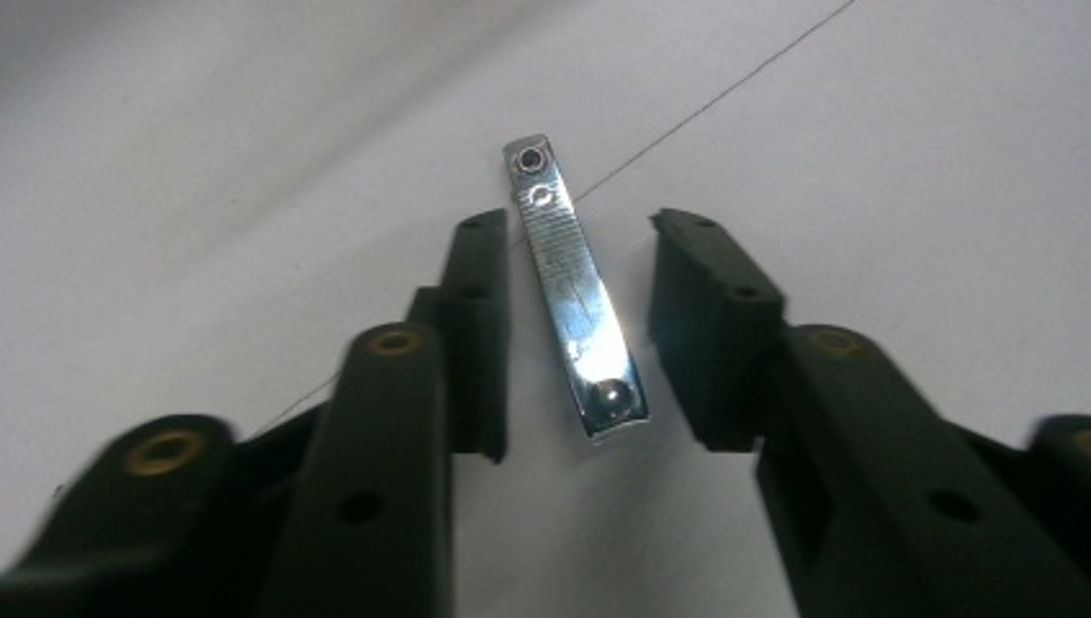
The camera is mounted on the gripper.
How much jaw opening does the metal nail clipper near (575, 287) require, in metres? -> about 0.010 m
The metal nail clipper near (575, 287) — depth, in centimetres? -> about 10.4 cm
